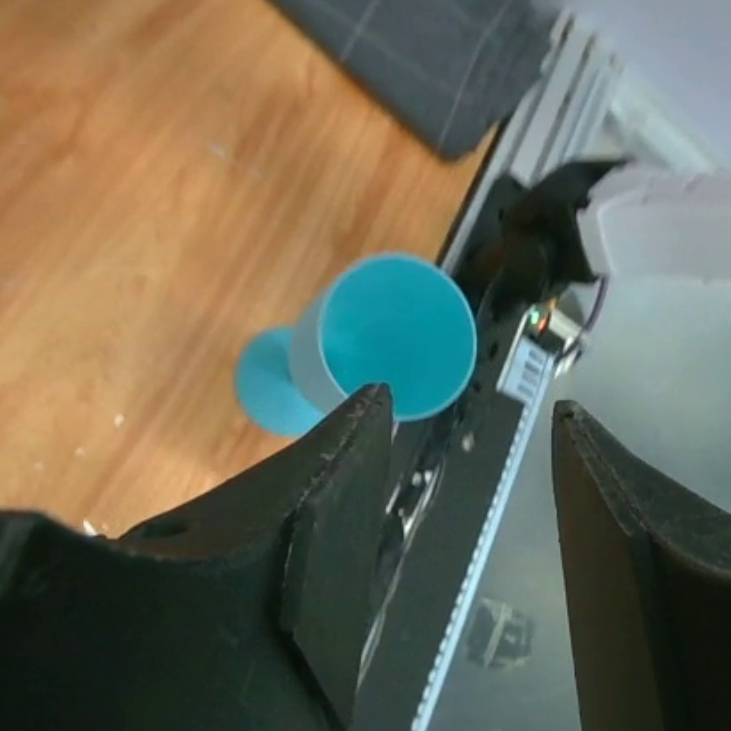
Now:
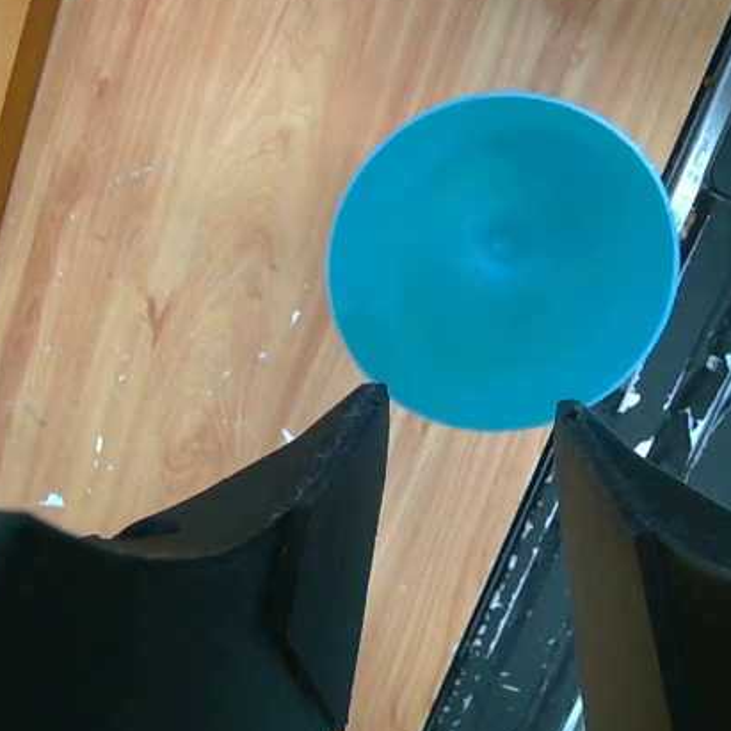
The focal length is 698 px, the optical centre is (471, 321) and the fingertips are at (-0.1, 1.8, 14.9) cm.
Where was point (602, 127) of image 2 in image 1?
[450, 289]
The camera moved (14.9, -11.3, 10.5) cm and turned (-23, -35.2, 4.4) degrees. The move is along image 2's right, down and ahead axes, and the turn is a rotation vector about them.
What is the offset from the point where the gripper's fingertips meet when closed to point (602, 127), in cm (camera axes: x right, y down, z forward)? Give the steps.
In image 1: (450, 289)
Lens distortion: small
Corrected for the turn = (450, 289) rotated by (23, 35.2, -4.4) degrees = (951, -84)
Disparity in x = 951 − 602 = 349 px
Pixels from centre = 951 − 471 = 480 px
Depth = (focal length × move right − pixels from centre × move ahead) / disparity = (698 × 14.9 − 480 × 10.5) / 349 = (10400.2 − 5040) / 349 = 5360.2 / 349 = 15.4 cm
Right of the camera = (x − centre x) × depth / focal length = (602 − 471) × 15.4 / 698 = 2.9 cm
Down from the camera = (y − centre y) × depth / focal length = (127 − 321) × 15.4 / 698 = -4.3 cm
From the fingertips = (right, down, depth) − fingertips = (2.9, -4.3, 15.4) − (-0.1, 1.8, 14.9) = (3.0, -6.1, 0.5) cm
Between the fingers? no
